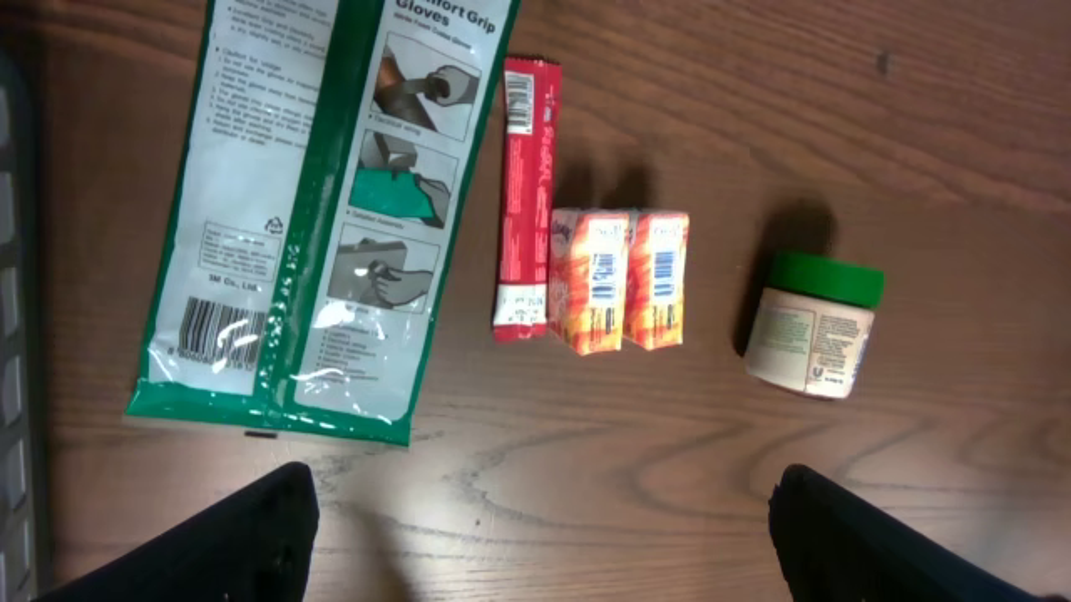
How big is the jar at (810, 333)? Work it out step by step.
Actual size: about 8.2 cm
Edge pixels: (793, 390), (832, 261)
Size in pixels = sqrt((832 - 793)^2 + (390 - 261)^2) = 135 px
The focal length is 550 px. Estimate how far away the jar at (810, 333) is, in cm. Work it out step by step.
Depth = focal length * actual size / size in pixels = 550 * 8.2 / 135 = 33.4 cm
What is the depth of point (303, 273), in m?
0.27
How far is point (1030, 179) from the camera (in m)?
0.43
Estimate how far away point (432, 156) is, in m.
0.28
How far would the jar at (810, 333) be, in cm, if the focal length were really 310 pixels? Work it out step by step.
Depth = focal length * actual size / size in pixels = 310 * 8.2 / 135 = 18.8 cm
